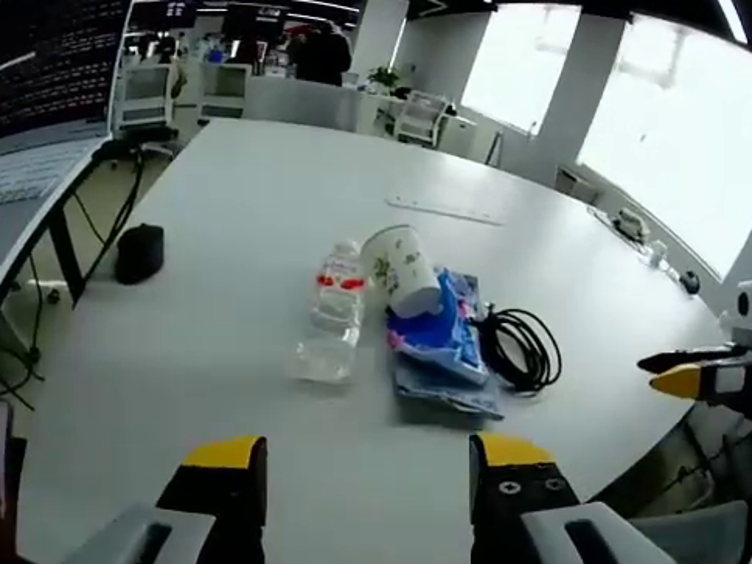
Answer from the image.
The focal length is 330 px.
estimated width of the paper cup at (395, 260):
6 cm
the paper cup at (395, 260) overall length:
9 cm
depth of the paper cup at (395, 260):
32 cm
